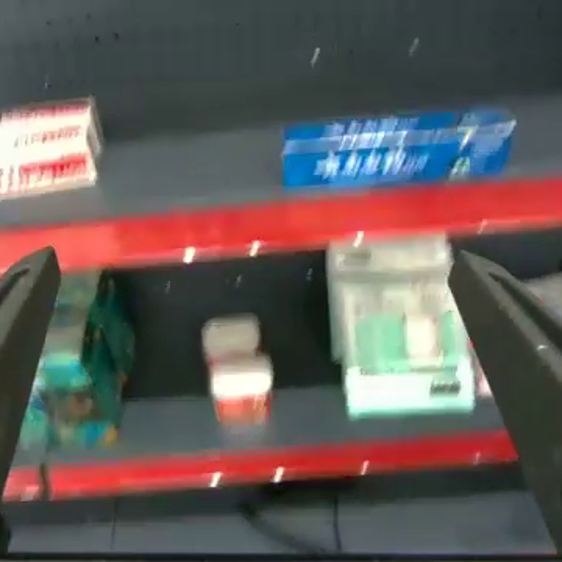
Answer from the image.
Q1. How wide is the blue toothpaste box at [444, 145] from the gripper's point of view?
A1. Roughly 2 in.

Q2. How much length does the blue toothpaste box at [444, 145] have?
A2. I'd guess 7 in.

